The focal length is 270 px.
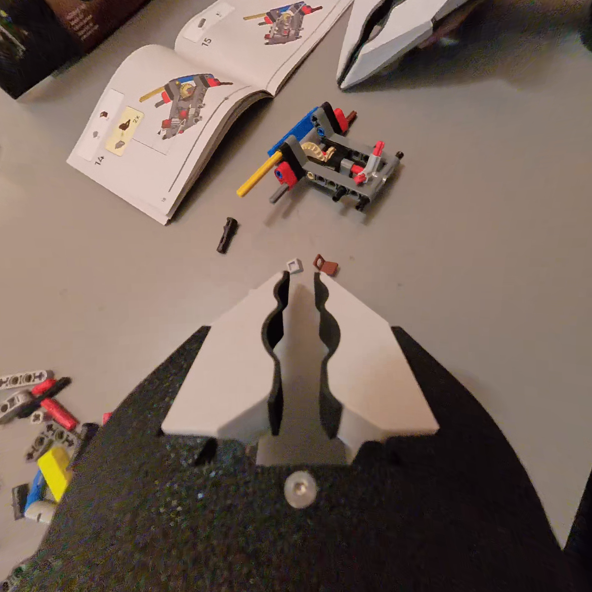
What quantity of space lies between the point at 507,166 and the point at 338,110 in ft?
0.399

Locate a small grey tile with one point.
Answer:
[294, 265]

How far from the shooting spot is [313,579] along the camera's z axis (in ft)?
0.127

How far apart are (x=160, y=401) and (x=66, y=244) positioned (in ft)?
0.605

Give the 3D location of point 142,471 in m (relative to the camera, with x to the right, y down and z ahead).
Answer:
(-0.032, 0.036, 0.056)

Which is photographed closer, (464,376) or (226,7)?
(464,376)

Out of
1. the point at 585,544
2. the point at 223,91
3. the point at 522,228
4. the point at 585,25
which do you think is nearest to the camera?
the point at 585,544

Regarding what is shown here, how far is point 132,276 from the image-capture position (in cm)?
18.2

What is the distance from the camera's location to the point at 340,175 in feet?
0.560

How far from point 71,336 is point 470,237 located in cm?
25.9

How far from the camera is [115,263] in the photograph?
7.29 inches

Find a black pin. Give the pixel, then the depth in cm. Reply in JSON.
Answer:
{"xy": [226, 234], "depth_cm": 17.9}

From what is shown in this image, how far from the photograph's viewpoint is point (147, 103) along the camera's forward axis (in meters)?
0.199

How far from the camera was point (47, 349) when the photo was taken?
0.172 meters

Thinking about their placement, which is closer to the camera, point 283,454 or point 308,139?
point 283,454

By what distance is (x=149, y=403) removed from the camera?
70mm

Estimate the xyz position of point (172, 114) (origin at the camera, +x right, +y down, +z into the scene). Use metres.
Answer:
(-0.085, -0.125, 0.193)

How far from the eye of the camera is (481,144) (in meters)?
0.190

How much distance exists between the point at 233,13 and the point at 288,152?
0.590ft
